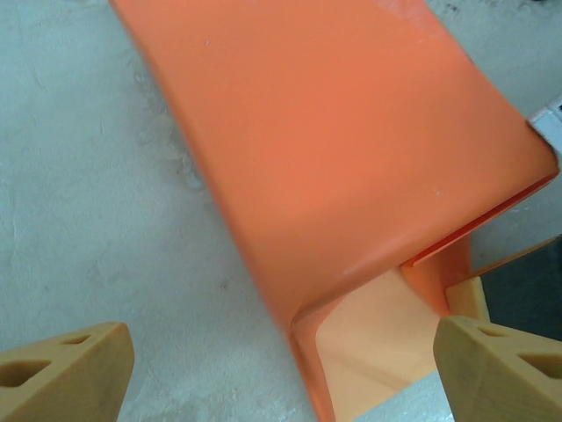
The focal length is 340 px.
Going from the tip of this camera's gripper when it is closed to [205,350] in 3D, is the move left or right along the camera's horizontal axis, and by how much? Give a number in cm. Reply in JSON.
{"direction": "left", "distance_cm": 4.3}

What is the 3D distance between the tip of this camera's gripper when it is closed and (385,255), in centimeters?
7.1

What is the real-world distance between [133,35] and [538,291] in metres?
0.229

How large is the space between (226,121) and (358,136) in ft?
0.205

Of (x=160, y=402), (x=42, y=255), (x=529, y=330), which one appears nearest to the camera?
(x=529, y=330)

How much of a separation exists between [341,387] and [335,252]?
0.097 metres

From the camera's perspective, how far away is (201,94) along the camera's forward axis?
167 millimetres

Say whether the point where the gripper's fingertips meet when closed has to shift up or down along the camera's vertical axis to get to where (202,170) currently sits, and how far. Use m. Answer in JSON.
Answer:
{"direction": "up", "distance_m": 0.052}

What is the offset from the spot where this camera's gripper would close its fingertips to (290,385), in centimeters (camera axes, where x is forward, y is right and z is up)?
(10.1, 0.6, -6.7)

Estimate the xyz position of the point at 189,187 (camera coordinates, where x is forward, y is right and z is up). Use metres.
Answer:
(0.227, -0.059, 0.014)

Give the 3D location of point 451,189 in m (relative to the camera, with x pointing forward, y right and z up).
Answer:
(0.153, 0.079, 0.009)

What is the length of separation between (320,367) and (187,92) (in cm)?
16.6

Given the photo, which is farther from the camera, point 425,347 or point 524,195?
point 425,347

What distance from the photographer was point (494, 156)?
0.158 metres

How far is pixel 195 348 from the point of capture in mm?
199

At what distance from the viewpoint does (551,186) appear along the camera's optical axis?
0.772 ft

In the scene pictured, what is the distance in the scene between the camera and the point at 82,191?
0.225 metres

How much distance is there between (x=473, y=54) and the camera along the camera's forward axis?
0.266m

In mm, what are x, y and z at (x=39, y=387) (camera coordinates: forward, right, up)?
(61, -43, -32)

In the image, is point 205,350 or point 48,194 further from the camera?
point 48,194

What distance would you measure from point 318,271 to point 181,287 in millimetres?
102

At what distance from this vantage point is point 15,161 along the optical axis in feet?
0.753

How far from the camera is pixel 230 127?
16.2 cm

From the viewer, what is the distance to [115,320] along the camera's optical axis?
0.663 feet

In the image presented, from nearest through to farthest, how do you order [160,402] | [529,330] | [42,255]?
[529,330] < [160,402] < [42,255]

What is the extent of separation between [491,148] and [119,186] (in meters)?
0.216

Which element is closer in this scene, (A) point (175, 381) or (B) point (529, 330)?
(B) point (529, 330)
